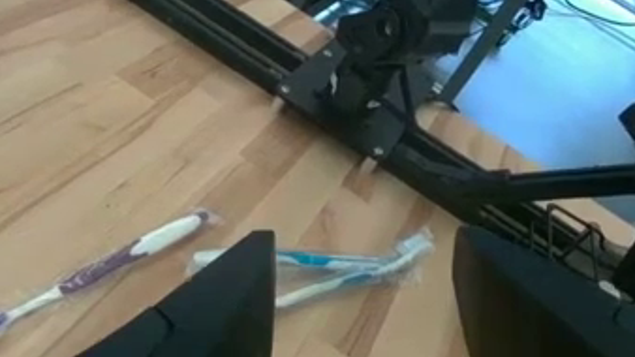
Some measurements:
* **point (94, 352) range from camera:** 64 mm.
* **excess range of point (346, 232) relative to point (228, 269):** 433 mm.
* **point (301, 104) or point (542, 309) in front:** Point (542, 309).
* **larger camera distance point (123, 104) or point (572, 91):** Point (572, 91).
